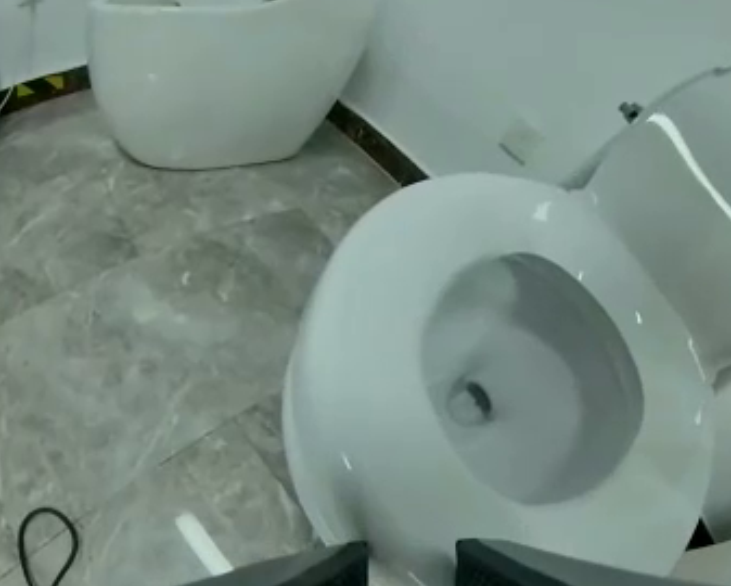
Along the viewing direction, how far away is the spot at pixel column 217, row 383? Round it. Write numbers in words.
Fifty-two centimetres.

Quick check: how far is the spot at pixel column 152, row 370 from the spot at pixel column 217, row 383? Round it. Write numbers in words.
Eleven centimetres.

How far away from the viewer does the spot at pixel column 228, row 380 sit? Round it. Write numbers in words.
Fifty-three centimetres.

Can you tell how far the spot at pixel column 152, row 370 is from the camera? Round it. Write numbers in words.
Fifty centimetres.

Checking: how far is the spot at pixel column 139, row 372 from my camera right now? Round it. Write numbers in words.
Forty-nine centimetres.

Estimate the camera's range to the spot at pixel column 254, row 320. Round it. Write numbers in words.
Sixty-two centimetres.

